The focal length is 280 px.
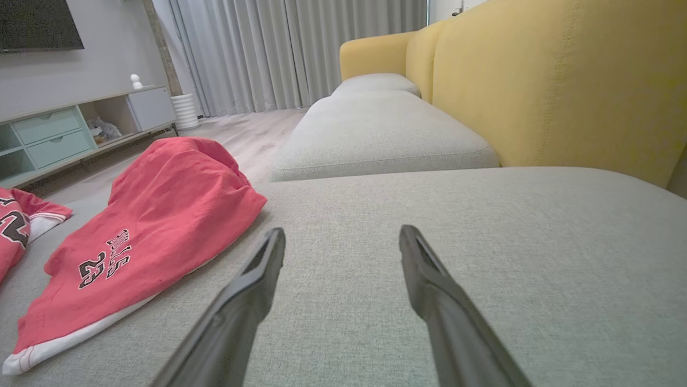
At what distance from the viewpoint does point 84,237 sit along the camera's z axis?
0.29 m

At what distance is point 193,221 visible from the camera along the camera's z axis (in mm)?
268

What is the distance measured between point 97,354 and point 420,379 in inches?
9.41

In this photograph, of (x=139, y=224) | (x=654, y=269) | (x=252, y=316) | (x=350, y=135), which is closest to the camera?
(x=252, y=316)

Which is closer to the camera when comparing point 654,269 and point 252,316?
point 252,316

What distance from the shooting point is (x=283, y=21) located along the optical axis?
3.43 meters

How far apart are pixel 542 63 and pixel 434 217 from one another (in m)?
0.45

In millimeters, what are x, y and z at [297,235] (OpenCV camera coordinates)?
(-50, 46, 303)

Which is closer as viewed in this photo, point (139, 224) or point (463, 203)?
point (139, 224)

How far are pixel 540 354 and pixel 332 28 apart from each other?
384.4 cm

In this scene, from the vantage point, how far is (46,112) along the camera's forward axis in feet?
5.62

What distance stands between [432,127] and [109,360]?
0.78 m

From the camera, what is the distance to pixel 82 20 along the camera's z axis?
7.677 ft

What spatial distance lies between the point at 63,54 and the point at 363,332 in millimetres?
3229

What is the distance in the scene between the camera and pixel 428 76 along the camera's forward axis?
5.393 feet

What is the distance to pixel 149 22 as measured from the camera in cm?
285.6

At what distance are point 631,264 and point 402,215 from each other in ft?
0.67

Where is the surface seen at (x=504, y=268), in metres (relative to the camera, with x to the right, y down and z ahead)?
(0.137, 0.064, 0.238)

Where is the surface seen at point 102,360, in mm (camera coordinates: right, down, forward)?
(-180, 125, 193)

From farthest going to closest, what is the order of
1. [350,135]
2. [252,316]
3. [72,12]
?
[72,12], [350,135], [252,316]

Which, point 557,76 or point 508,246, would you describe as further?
point 557,76

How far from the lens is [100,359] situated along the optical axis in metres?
0.19

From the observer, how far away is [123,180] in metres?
0.32
